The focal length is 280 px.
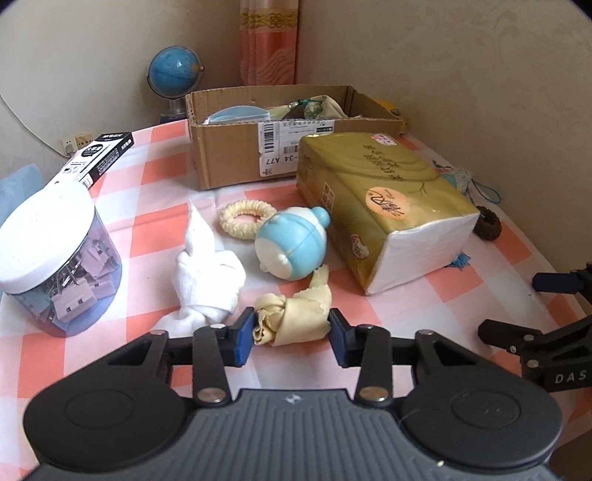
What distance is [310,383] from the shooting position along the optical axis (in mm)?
142

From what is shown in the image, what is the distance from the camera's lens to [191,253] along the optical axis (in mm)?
156

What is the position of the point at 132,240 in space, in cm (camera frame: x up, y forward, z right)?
(0.7, 21.2, -14.0)

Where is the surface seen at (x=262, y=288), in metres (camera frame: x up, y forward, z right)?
(-0.027, 0.186, -0.020)

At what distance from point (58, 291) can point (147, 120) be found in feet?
3.890

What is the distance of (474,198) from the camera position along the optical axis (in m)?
0.288

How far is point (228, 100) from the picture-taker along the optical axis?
0.313 m

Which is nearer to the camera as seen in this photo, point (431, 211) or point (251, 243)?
point (431, 211)

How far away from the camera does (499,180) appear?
282mm

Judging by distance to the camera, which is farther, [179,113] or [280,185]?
[179,113]

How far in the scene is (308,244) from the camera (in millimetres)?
167

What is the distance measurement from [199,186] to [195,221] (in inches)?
4.18

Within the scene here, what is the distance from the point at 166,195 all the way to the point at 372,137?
20.9 centimetres

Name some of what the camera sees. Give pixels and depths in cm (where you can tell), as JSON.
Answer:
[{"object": "gold tissue pack", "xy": [385, 207], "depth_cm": 15.8}, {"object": "white cloth", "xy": [207, 274], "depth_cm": 15.2}, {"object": "crumpled cream-yellow cloth", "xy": [292, 318], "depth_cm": 13.4}, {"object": "cream hair ring", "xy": [244, 218]}, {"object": "black-white box", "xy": [100, 155], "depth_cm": 28.5}, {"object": "cardboard box", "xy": [229, 155], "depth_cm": 23.7}]

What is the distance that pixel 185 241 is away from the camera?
0.515ft

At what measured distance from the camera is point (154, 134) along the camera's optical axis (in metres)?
0.362
